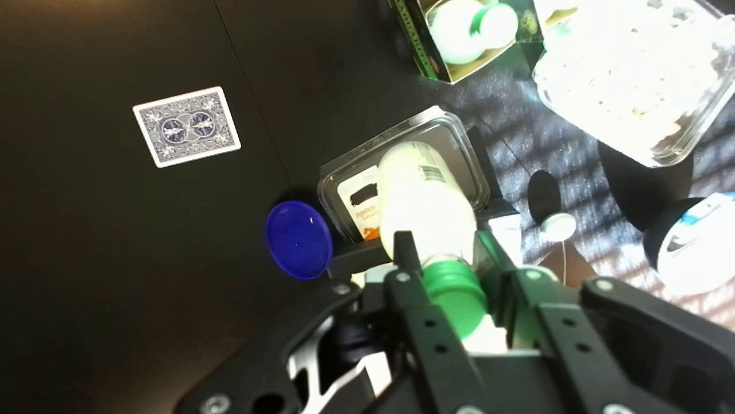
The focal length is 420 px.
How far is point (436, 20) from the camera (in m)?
0.310
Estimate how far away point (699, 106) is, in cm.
42.0
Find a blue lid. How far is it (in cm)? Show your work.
Location: (297, 230)
Endpoints: (286, 202), (311, 278)
Size in pixels = sqrt((311 - 286)**2 + (278 - 202)**2) = 80 px
Real size ~ 9.5 cm
Depth = focal length * real size / size in pixels = 420 * 9.5 / 80 = 49.9 cm
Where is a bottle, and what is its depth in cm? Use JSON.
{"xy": [473, 27], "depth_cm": 27.9}
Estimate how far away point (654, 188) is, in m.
0.505
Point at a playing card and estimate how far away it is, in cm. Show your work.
Location: (185, 121)
Endpoints: (144, 137), (231, 116)
Size in pixels = sqrt((231 - 144)**2 + (137 - 116)**2) = 89 px
Real size ~ 9.0 cm
Depth = focal length * real size / size in pixels = 420 * 9.0 / 89 = 42.5 cm
